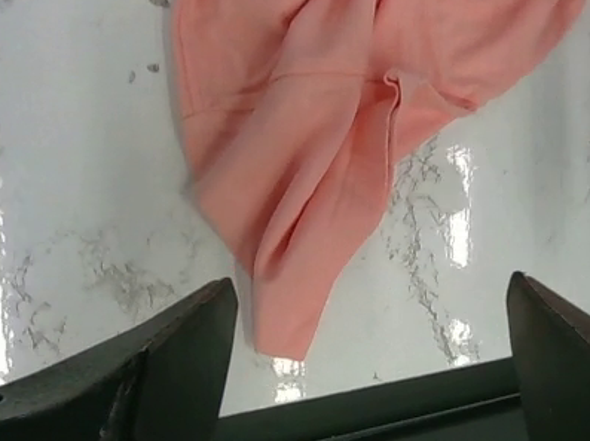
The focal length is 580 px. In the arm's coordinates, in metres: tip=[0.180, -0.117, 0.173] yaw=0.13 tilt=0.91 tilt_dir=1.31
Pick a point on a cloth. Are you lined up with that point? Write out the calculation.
Cloth: at (361, 2)
Going straight down, the gripper lands at: (226, 240)
Offset right in the picture ≈ 0.067 m
Offset up in the picture ≈ 0.123 m
Picture right, in the arm's axes = (cos(yaw), sin(yaw)) = (cos(0.13), sin(0.13)) = (0.992, 0.130)
Picture up, in the arm's axes = (-sin(yaw), cos(yaw)) = (-0.130, 0.992)
Move = offset right * picture right + offset up * picture up = 0.067 * (0.992, 0.130) + 0.123 * (-0.130, 0.992) = (0.050, 0.131) m
New position = tip + move = (0.180, -0.117) + (0.050, 0.131) = (0.230, 0.014) m
Length of the move = sqrt(0.050^2 + 0.131^2) = 0.140 m
Lined up (within 0.02 m)? 0.140 >= 0.02, so no
